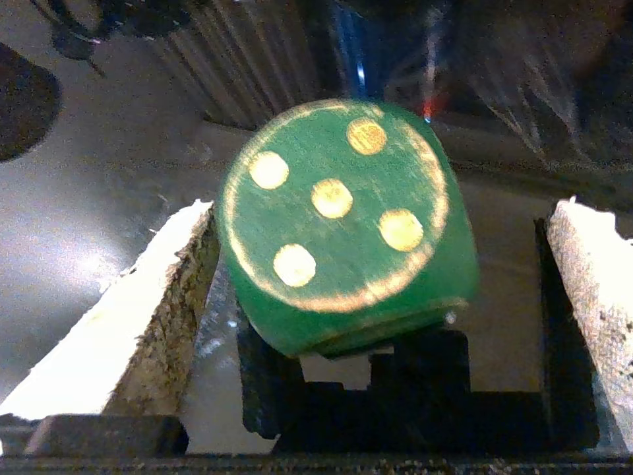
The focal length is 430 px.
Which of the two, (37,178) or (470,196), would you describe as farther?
(37,178)

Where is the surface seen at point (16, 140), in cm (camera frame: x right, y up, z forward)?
(-11.7, 3.8, 17.5)

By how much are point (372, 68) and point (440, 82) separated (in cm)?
2.5

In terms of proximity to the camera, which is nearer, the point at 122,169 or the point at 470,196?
the point at 470,196

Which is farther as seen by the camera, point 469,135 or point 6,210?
point 6,210

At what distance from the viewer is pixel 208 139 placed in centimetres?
15.6

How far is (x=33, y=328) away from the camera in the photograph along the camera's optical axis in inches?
5.70

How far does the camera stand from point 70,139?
0.168 metres

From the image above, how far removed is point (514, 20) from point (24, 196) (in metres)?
0.190

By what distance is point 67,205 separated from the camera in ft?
0.522

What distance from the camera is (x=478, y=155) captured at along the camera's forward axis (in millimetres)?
133

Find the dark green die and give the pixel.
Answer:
(343,225)

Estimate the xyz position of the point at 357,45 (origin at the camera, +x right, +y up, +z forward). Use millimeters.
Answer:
(15, 71, 156)

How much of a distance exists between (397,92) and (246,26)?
0.067 meters

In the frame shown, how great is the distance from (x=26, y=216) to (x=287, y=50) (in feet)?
0.372

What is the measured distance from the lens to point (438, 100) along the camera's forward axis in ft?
0.467

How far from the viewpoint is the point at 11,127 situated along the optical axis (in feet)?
0.581

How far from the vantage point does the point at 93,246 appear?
0.150 metres
